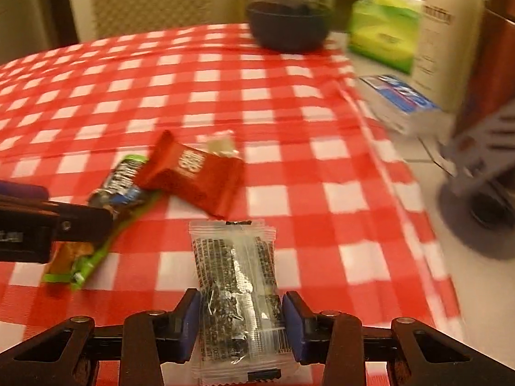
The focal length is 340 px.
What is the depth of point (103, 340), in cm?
8.3
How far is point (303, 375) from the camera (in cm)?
14.2
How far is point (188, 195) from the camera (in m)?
0.228
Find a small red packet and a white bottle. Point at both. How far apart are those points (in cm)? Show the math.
Small red packet: at (208, 181), depth ≈ 22.7 cm
White bottle: at (453, 8), depth ≈ 24.9 cm
Gap in the image plane ≈ 29.8 cm
Depth gap = 24.9 - 22.7 = 2.2 cm
Distance = sqrt(gap in the image plane^2 + depth gap^2) = sqrt(29.8^2 + 2.2^2) = 29.9 cm
